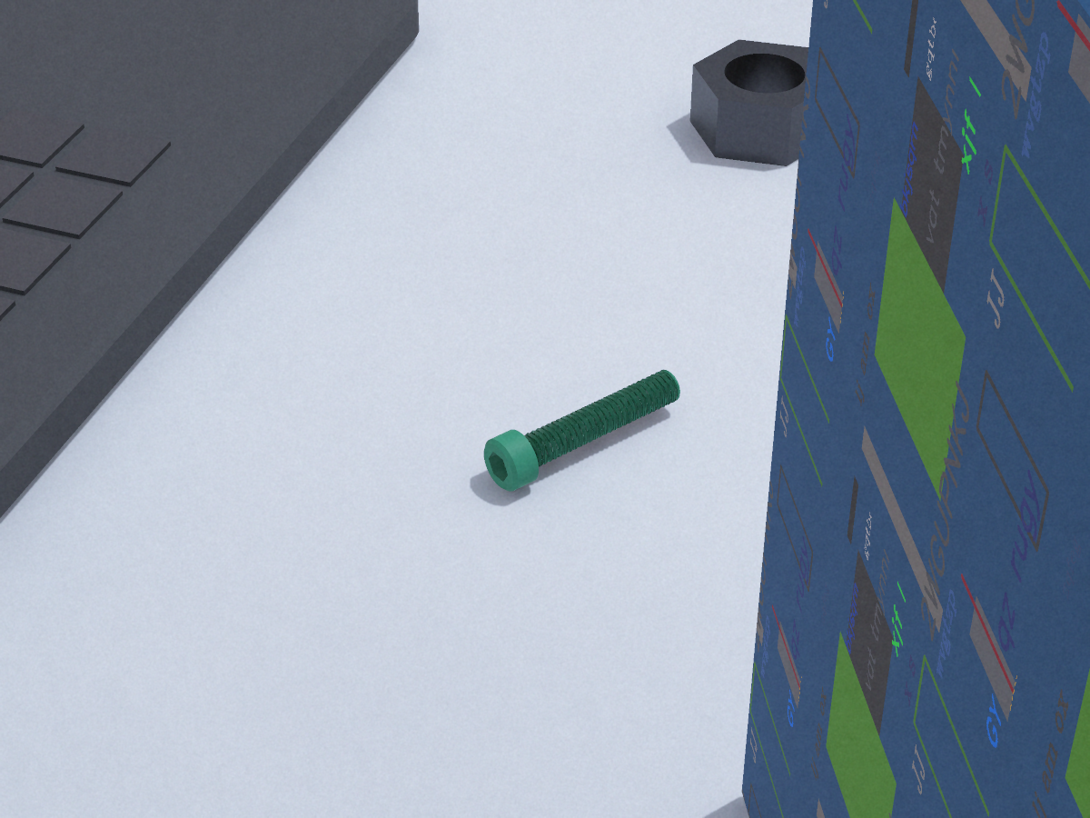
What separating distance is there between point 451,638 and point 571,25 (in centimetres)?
19.7

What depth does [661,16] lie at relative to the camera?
482mm

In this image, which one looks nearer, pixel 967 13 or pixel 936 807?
pixel 967 13

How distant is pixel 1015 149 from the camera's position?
0.548ft

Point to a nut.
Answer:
(750, 101)

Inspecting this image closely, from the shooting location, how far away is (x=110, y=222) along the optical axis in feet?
1.29

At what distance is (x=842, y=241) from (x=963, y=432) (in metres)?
0.04

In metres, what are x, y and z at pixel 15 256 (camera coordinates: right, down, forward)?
(-0.095, -0.027, 0.382)

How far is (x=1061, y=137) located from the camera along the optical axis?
0.16 m

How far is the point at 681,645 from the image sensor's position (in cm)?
32.3

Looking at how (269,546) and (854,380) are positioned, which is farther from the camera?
(269,546)

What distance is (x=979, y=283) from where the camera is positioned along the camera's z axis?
0.18m

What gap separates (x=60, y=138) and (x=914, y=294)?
0.26m

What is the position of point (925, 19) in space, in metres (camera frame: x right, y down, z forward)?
(0.033, -0.034, 0.187)

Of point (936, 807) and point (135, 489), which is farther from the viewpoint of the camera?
point (135, 489)

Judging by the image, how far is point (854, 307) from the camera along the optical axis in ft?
0.72

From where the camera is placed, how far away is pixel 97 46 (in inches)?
17.52
